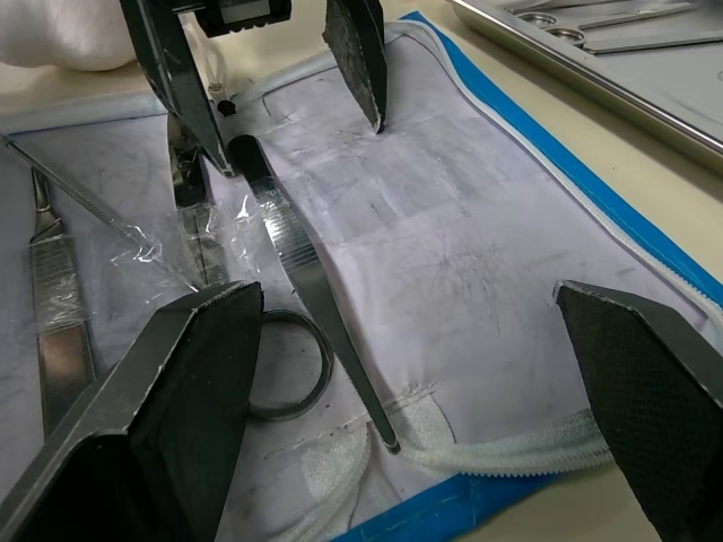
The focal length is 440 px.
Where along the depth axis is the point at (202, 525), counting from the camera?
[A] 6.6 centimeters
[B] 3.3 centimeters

A

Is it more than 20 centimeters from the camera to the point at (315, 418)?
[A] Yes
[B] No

B

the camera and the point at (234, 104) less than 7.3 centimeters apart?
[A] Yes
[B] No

B

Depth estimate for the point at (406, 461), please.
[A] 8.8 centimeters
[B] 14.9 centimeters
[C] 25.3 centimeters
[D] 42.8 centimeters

A

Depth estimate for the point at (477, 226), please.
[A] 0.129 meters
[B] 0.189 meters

A

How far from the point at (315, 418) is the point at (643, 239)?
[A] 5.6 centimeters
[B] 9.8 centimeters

B

